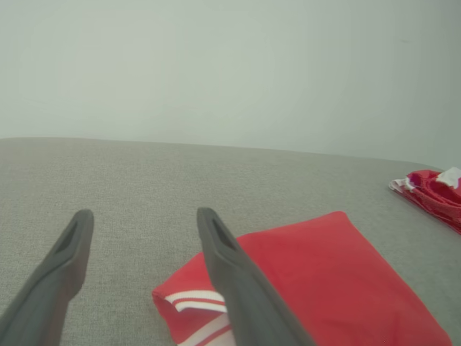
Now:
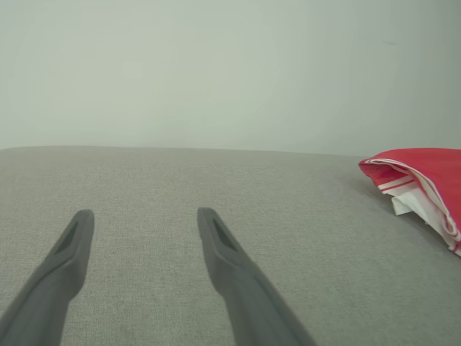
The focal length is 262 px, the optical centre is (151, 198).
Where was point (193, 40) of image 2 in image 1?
[197, 31]
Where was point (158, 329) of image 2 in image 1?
[152, 344]
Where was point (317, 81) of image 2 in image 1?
[325, 79]
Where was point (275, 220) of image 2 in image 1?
[280, 224]
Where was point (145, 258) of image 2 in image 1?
[141, 263]
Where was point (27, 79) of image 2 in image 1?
[22, 67]
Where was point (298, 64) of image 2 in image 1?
[305, 61]
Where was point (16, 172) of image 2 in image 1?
[6, 164]
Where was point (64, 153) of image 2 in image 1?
[59, 145]
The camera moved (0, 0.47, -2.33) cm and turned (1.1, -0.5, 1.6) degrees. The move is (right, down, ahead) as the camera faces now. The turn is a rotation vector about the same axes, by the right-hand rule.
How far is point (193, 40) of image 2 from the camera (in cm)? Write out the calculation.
Same point in image 1: (197, 31)
Lens distortion: small
Without the rotation = (197, 31) rotated by (-1.1, 0.5, -1.6) degrees = (194, 37)
Disparity in y = 37 − 40 = -3 px, too small to triangulate
Depth ≈ 60.2 cm
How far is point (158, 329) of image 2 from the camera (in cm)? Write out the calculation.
Same point in image 1: (152, 344)
Lens distortion: small
Without the rotation = (152, 344) rotated by (-1.1, 0.5, -1.6) degrees = (159, 351)
Disparity in y = 351 − 329 = 22 px
Pixels from centre = 351 − 198 = 153 px
Depth = (focal length × move down − pixels from centre × move ahead) ÷ disparity = (262 × 0.47 − 153 × (-2.33)) ÷ 22 = (123.14 − (-356.49)) ÷ 22 = 479.63 ÷ 22 = 21.8 cm
